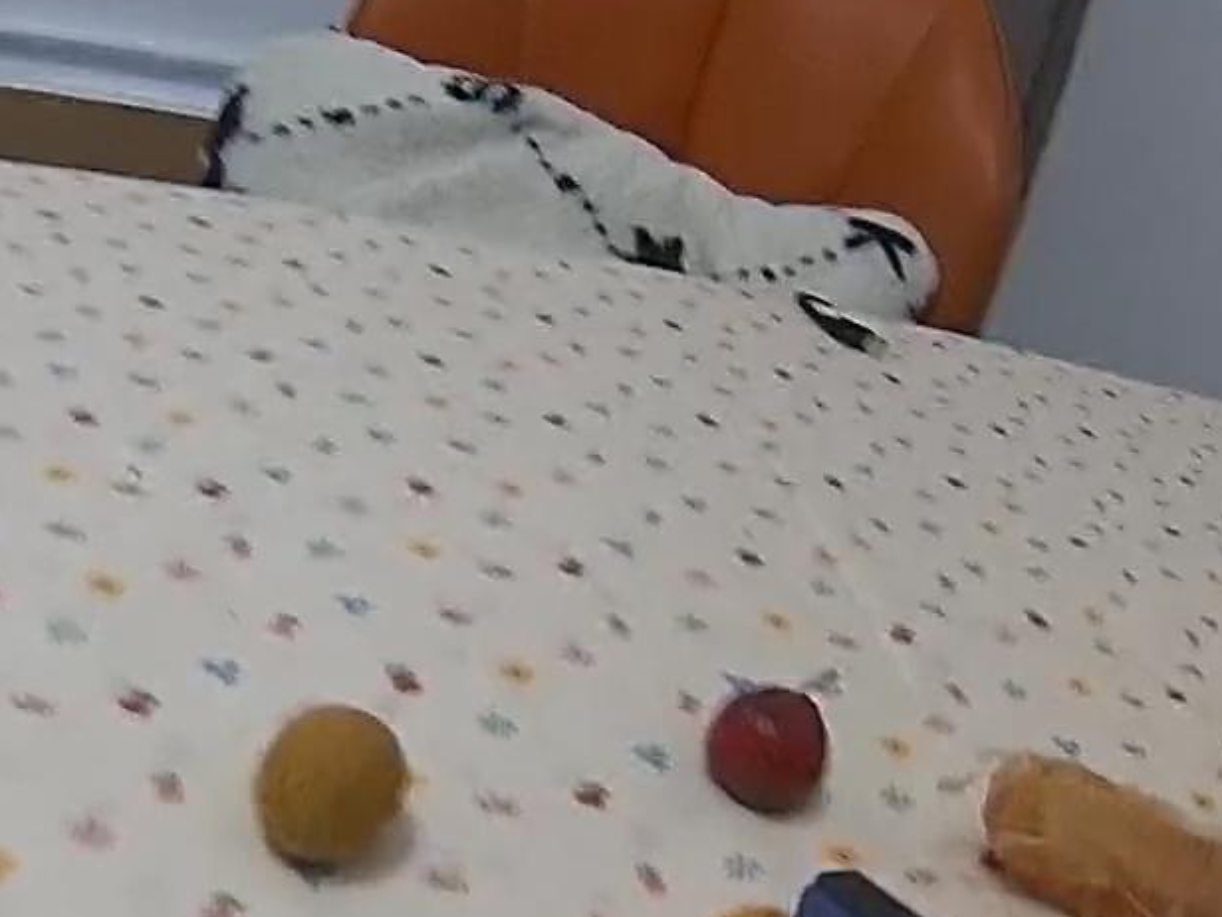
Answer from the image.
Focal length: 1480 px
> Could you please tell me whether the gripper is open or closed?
Sorry, that isn't clear from this view.
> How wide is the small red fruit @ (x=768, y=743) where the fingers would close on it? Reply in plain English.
I'd estimate 2.6 cm.
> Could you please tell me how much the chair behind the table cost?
I'm sorry, but the chair's price can't be told from a photo.
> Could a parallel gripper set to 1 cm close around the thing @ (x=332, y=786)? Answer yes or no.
no
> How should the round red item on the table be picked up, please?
Gently, from both sides, without squeezing.
